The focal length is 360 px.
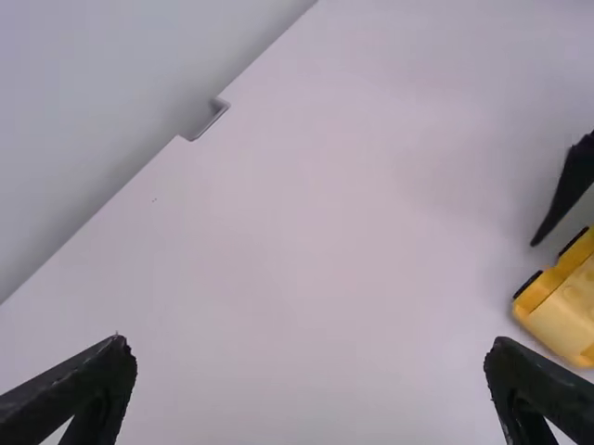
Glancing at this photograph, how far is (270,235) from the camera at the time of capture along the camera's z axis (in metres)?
0.335

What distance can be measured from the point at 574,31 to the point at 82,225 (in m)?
0.578

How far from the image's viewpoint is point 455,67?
0.381 metres

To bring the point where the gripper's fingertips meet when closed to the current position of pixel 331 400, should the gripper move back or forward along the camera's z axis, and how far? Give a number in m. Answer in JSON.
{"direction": "forward", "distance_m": 0.162}

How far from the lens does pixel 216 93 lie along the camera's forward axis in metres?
0.476

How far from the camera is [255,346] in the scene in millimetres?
289

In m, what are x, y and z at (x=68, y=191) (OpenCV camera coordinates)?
(-0.262, -0.038, 0.397)

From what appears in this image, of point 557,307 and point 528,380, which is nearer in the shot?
point 528,380

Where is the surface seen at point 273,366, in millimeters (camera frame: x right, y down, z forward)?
(-24, 108, 278)

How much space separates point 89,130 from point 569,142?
0.464 m

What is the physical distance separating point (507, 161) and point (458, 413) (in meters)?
0.210

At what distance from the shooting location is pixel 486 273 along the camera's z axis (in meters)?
0.274

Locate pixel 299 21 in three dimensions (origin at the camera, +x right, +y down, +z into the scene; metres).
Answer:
(-0.008, -0.278, 0.489)

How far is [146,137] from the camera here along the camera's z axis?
434 millimetres

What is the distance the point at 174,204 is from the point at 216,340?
0.158 m

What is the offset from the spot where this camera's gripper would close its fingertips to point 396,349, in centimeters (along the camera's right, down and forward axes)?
(6.6, 5.6, 16.8)

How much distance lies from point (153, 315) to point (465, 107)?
355mm

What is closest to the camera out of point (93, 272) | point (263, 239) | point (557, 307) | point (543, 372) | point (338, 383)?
point (543, 372)

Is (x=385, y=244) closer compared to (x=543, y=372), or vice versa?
(x=543, y=372)

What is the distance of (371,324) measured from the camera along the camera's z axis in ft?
0.905

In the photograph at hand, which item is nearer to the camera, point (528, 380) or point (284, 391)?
point (528, 380)

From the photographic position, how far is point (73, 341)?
0.331 m

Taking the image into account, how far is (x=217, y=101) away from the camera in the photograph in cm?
44.7

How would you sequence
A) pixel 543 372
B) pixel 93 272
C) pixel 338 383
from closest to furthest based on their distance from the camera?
1. pixel 543 372
2. pixel 338 383
3. pixel 93 272

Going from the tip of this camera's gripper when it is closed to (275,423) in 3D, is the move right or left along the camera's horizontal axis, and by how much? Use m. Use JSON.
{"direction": "left", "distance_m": 0.022}

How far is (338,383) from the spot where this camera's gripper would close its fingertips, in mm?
186

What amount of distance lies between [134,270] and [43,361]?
0.364ft
